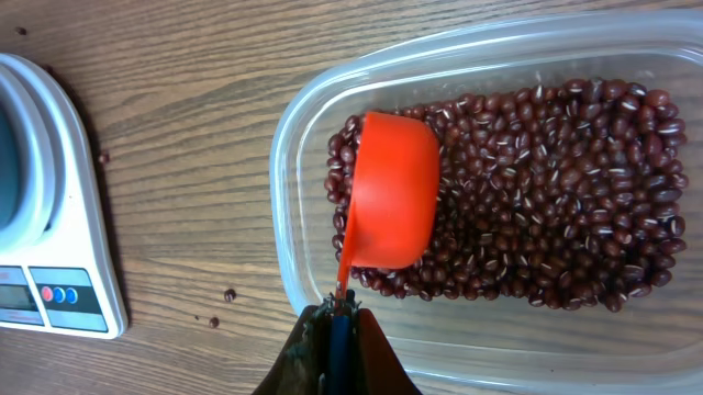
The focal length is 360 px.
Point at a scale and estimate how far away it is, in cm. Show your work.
Location: (59, 290)
Endpoints: (63, 92), (63, 333)
Apparent size = 333 - 92 = 241 px
True size ~ 19.0 cm
Distance from the camera = focal length * true size / apparent size = 360 * 19.0 / 241 = 28.4 cm
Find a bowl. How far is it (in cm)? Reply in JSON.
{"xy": [503, 345], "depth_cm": 19.2}
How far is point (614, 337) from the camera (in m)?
0.175
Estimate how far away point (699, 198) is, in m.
0.155
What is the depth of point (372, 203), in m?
0.120
